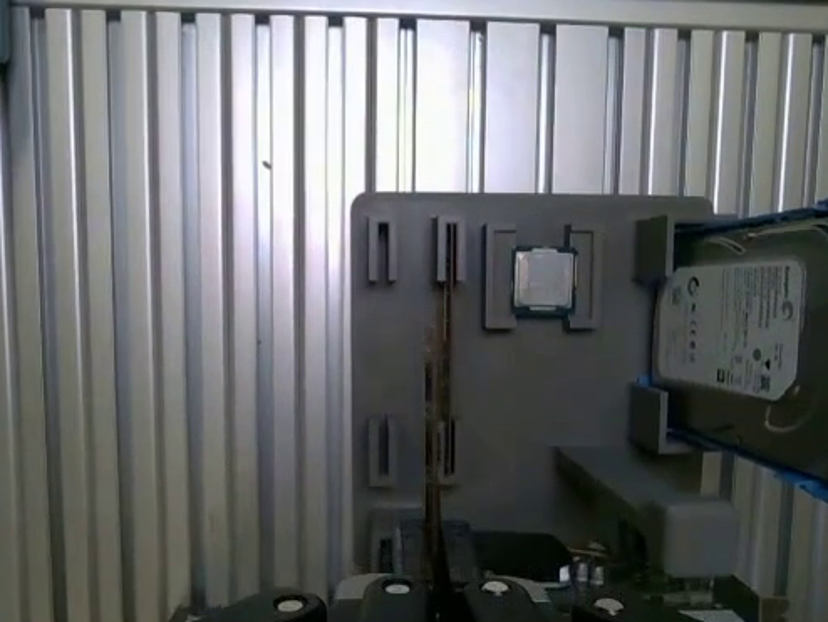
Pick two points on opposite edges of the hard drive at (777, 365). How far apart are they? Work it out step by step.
Real size ≈ 10.2 cm
Edge pixels: (777, 222), (777, 466)
Apparent size = 466 − 222 = 244 px
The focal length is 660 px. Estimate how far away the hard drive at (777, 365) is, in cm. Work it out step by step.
Distance = focal length × real size / apparent size = 660 × 10.2 / 244 = 27.6 cm
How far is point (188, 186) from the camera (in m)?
0.36
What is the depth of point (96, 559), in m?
0.38
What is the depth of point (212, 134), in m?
0.36
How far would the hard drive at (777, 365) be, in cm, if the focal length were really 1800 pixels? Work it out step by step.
Distance = focal length × real size / apparent size = 1800 × 10.2 / 244 = 75.2 cm
